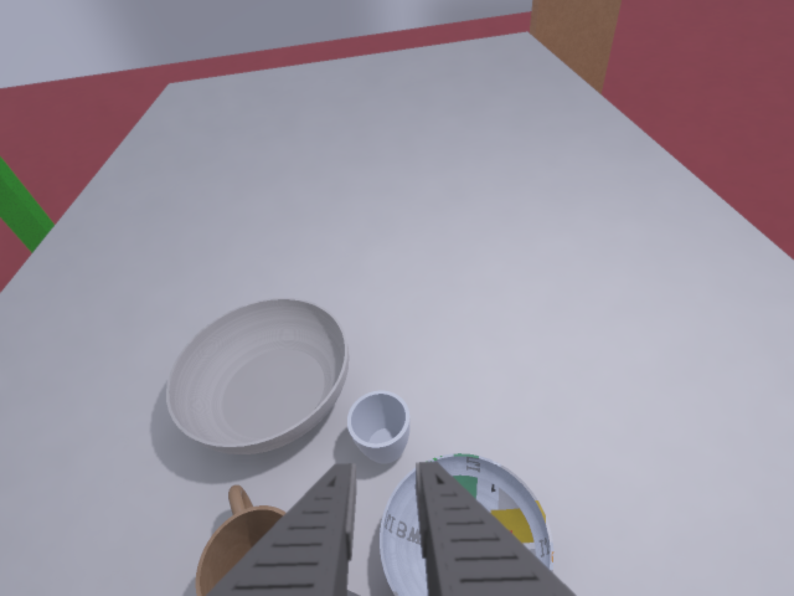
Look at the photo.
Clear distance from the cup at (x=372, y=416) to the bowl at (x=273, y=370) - 2.0 cm
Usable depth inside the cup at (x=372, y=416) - 5.0 cm
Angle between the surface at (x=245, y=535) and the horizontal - 88 deg
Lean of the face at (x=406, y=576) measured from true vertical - 46 deg
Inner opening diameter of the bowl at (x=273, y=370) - 17.6 cm
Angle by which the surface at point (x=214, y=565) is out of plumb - 1 deg
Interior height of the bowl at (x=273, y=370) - 5.1 cm
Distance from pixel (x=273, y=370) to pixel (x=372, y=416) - 13.9 cm
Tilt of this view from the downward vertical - 45 deg
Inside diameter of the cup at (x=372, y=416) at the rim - 4.9 cm
